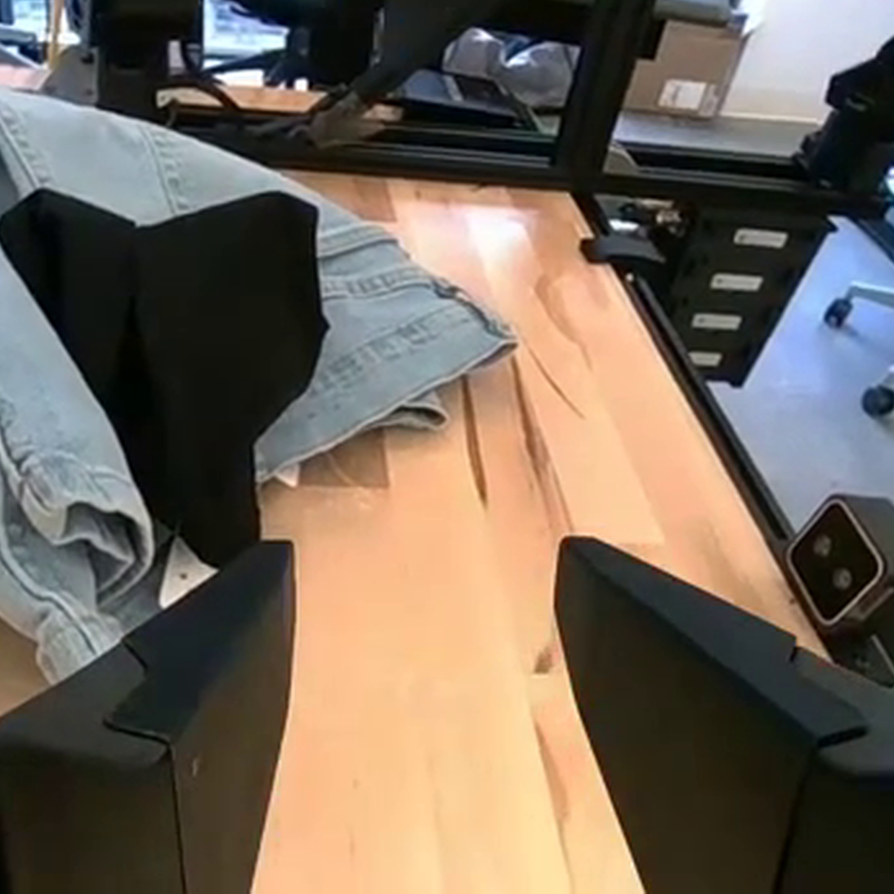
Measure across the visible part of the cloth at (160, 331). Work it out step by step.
True span ≈ 11.5 cm
Opposite edges: (159, 521), (162, 222)
Span in the image = √((162 - 159)² + (521 - 222)²) = 299 px
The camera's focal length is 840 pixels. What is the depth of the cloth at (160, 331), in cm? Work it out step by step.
Distance = focal length · true span / span in the image = 840 · 11.5 / 299 = 32.3 cm
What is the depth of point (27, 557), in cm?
25.7
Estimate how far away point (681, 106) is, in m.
3.29
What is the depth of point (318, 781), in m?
0.30
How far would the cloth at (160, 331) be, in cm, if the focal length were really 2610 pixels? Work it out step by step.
Distance = focal length · true span / span in the image = 2610 · 11.5 / 299 = 100.4 cm
